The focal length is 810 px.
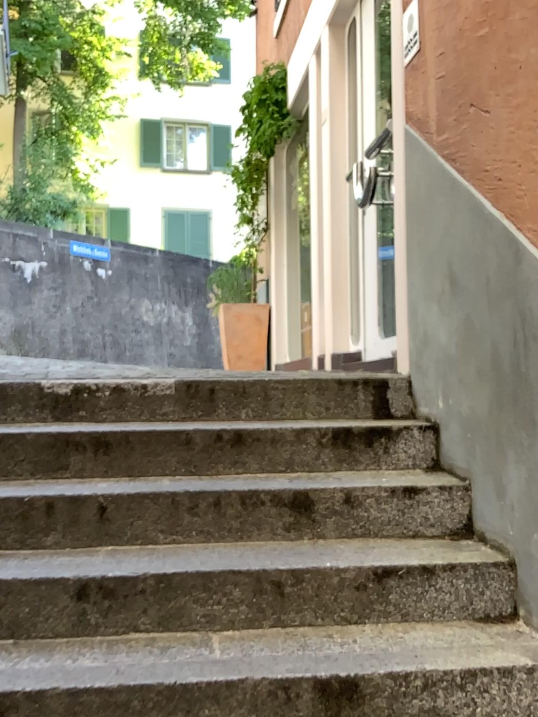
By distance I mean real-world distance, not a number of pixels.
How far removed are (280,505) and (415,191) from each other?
1.34 meters

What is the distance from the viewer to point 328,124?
4.68 metres

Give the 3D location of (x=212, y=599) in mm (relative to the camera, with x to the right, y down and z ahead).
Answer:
(-149, 635, 2133)

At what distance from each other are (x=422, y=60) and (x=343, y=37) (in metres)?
1.49

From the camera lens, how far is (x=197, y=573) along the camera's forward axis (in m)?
2.16

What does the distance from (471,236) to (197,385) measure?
1160 millimetres

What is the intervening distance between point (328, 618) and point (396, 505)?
50cm

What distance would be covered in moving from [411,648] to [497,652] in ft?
0.66

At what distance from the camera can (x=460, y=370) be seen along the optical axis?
2.60 meters

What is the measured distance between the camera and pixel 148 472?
2583 mm

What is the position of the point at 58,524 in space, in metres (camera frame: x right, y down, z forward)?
(-0.62, 0.49, 2.37)

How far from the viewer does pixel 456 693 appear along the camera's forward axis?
6.12 ft

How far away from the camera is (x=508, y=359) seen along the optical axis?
2.22 m

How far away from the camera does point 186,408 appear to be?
2.93 meters

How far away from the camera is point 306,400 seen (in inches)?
118

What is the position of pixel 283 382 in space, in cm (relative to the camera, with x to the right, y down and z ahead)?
(6, 9, 309)

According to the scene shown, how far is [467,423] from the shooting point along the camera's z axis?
2.53m

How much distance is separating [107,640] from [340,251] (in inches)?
119
